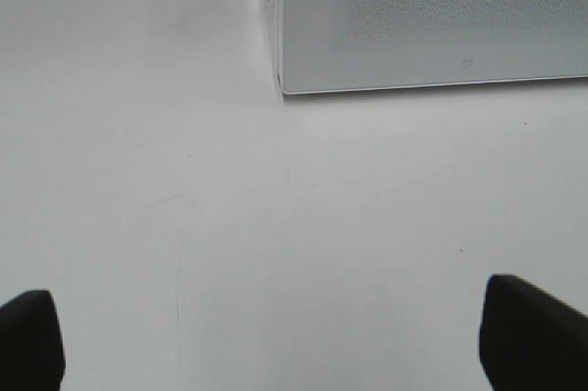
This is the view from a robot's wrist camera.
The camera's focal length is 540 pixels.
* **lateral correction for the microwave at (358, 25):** 77 mm to the right
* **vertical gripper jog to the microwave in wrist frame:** 47 mm up
